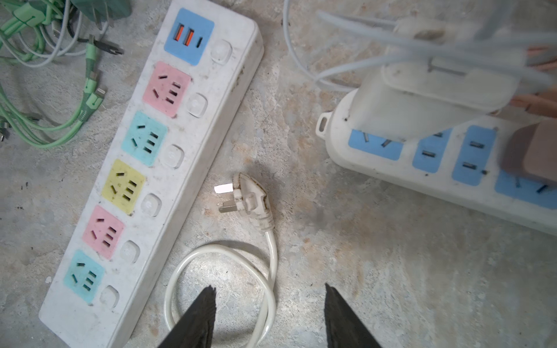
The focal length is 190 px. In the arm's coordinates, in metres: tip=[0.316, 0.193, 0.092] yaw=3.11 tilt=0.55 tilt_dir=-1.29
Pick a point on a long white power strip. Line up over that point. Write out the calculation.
Long white power strip: pixel (204, 59)
Spot straight below the gripper: (283, 253)
Offset right in the picture ~ -0.057 m
Offset up in the picture ~ 0.147 m
Picture right, in the arm's axes = (cos(yaw), sin(yaw)) = (cos(3.11), sin(3.11)) = (-1.000, 0.032)
Picture up, in the arm's axes = (-sin(yaw), cos(yaw)) = (-0.032, -1.000)
Move = offset right * picture right + offset up * picture up = -0.057 * (-1.000, 0.032) + 0.147 * (-0.032, -1.000) = (0.052, -0.149) m
Target = tip + move = (0.316, 0.193) + (0.052, -0.149) = (0.368, 0.044) m
Length of the move = sqrt(0.052**2 + (-0.149)**2) = 0.158 m
Lined up already (within 0.02 m)? 0.158 >= 0.02, so no
